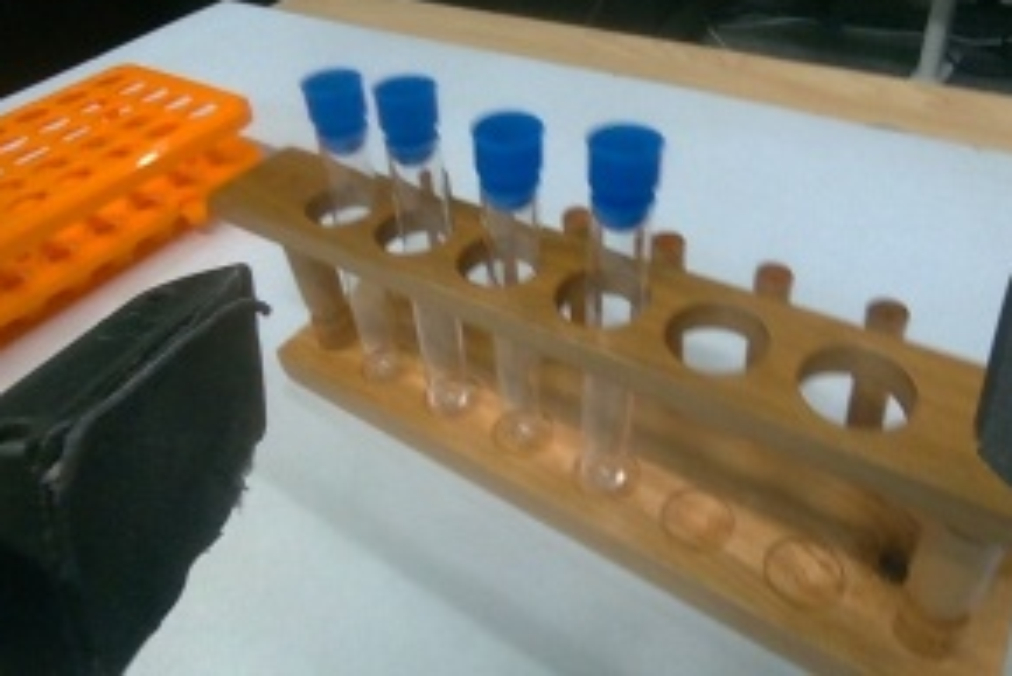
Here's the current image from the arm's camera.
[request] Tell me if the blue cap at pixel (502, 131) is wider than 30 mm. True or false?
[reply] false
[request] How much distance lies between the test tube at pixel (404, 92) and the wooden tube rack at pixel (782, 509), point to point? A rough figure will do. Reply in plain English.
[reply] The real-world distance between the test tube at pixel (404, 92) and the wooden tube rack at pixel (782, 509) is approximately 152 mm.
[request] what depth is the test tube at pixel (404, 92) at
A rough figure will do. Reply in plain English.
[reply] Along the camera's viewing axis, the test tube at pixel (404, 92) is 190 mm out.
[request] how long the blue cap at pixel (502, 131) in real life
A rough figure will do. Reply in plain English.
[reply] The overall length of the blue cap at pixel (502, 131) works out to 21 mm.
